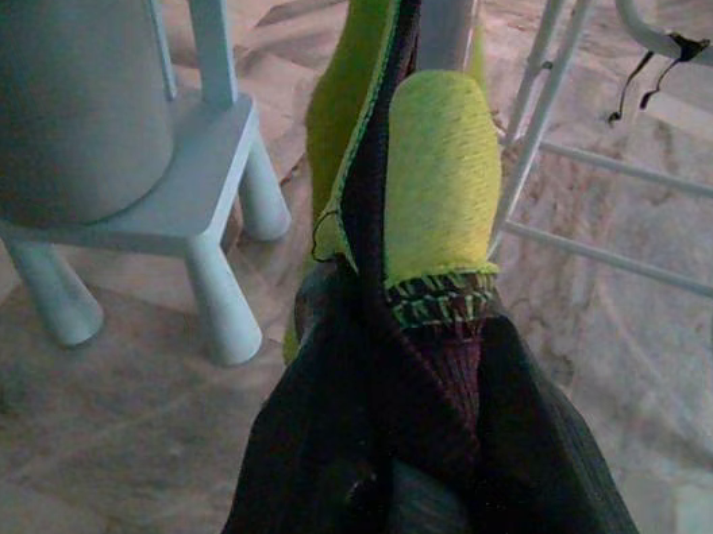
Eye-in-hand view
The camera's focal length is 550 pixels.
For the surface at (x=100, y=173) and the surface at (x=532, y=347), which is farther from the camera?
Answer: the surface at (x=532, y=347)
Which one's further back, the surface at (x=155, y=531) or the surface at (x=581, y=424)?
Answer: the surface at (x=155, y=531)
how far away is the pale blue stool at (x=182, y=196) from the camera in this shot
Answer: 700 millimetres
Please tell me the depth of the surface at (x=648, y=142) as seen from the camera.
Answer: 1210 millimetres
Distance between the surface at (x=532, y=347) and the pale blue stool at (x=182, y=196) please
Answer: 591 millimetres
